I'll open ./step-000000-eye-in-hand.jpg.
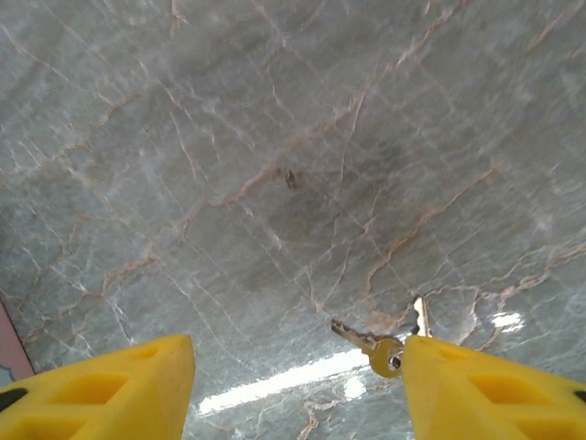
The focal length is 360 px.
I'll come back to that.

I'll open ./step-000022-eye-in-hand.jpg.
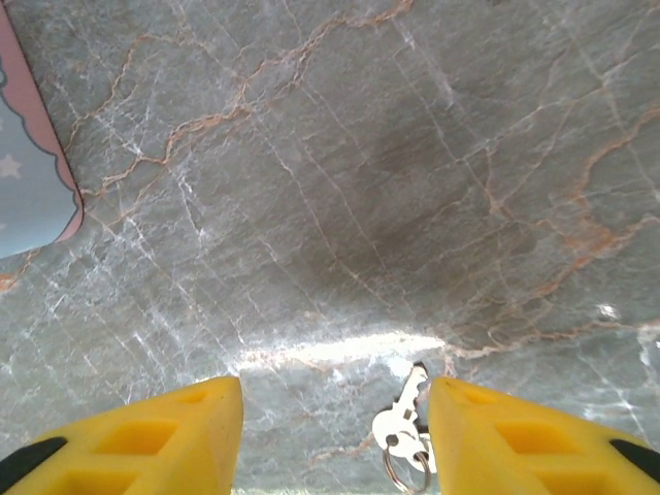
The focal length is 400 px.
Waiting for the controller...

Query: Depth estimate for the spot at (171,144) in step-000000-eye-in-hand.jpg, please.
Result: ~13.8 centimetres
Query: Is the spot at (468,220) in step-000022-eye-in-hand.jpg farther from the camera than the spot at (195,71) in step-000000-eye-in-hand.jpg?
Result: No
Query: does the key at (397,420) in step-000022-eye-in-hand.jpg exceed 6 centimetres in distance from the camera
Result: Yes
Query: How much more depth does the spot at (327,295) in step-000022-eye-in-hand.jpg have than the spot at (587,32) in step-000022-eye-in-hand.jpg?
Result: ~3.1 centimetres
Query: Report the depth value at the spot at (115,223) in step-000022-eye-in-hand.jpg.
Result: ~12.9 centimetres
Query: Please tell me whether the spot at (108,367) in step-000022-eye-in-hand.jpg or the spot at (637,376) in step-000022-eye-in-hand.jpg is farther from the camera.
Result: The spot at (108,367) in step-000022-eye-in-hand.jpg
